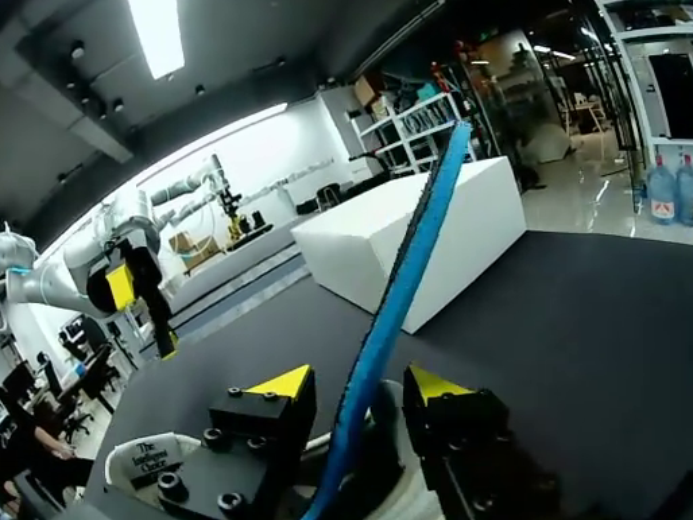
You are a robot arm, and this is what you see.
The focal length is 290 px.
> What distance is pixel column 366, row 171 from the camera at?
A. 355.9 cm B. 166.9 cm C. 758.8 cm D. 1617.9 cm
A.
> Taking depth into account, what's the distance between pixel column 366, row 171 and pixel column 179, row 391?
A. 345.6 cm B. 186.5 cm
A.
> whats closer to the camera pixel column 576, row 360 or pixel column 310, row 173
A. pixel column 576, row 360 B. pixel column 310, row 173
A.
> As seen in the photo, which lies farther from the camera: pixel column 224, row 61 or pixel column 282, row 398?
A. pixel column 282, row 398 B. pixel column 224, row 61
B.
